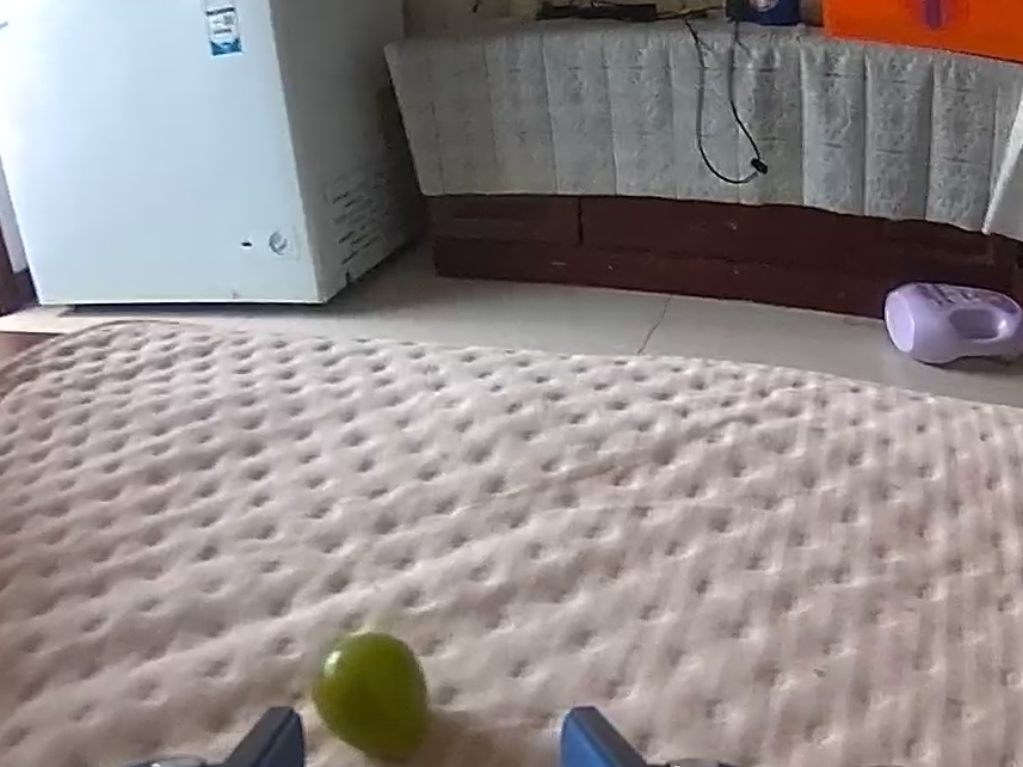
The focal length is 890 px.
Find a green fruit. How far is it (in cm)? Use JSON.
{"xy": [369, 692], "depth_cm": 19.9}
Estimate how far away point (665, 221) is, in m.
1.519
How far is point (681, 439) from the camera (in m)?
0.299
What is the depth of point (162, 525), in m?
0.298
